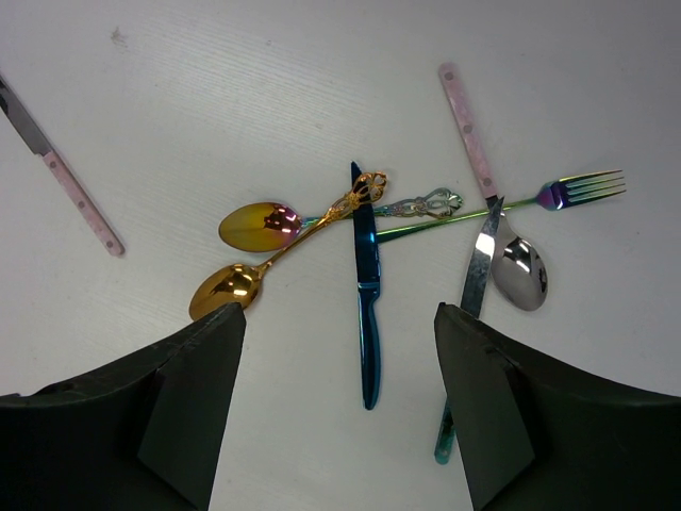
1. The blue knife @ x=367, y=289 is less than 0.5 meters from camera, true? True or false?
true
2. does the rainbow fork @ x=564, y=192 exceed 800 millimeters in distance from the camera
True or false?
false
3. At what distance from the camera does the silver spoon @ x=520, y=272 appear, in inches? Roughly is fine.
I'd estimate 13 inches.
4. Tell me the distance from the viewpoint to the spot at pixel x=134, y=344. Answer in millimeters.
Around 395 millimeters.
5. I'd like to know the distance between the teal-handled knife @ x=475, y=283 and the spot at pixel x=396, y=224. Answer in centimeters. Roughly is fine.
About 8 centimeters apart.
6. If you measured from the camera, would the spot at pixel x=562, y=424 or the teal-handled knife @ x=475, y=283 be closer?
Looks like the spot at pixel x=562, y=424.
